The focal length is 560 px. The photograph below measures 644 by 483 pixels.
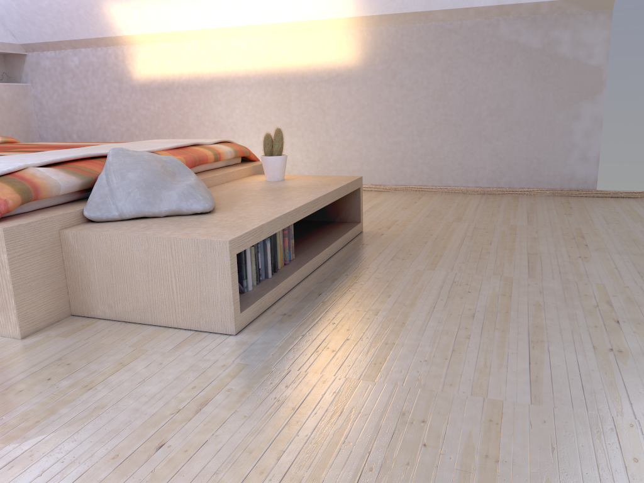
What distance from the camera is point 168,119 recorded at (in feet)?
16.2

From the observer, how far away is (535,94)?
3.91 m

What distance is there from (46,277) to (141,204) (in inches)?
15.7

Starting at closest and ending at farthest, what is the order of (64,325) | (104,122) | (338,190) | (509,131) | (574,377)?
(574,377), (64,325), (338,190), (509,131), (104,122)

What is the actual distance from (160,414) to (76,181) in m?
1.10

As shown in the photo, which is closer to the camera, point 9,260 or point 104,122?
point 9,260

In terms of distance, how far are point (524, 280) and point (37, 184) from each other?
1818 millimetres

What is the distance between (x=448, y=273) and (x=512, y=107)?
2.17 metres

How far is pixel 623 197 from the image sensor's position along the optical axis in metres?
3.86

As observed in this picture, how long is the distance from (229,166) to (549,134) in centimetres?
230

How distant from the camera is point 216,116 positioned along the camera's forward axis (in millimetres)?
4781

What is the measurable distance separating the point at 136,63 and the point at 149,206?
340 cm

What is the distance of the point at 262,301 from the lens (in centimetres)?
191

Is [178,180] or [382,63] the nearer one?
[178,180]

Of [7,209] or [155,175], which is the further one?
[155,175]

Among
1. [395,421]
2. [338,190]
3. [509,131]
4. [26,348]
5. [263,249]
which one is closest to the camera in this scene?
[395,421]

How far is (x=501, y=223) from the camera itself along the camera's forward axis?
319 cm

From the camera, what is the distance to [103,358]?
5.26 feet

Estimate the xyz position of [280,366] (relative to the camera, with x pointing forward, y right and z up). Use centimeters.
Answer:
(153, -11, -34)

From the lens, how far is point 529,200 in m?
3.85

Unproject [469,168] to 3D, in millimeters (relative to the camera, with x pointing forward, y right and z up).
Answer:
(4181, 1106, 545)

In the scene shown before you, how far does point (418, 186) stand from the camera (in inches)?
170

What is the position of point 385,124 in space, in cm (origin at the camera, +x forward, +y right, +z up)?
(431, 49, 90)
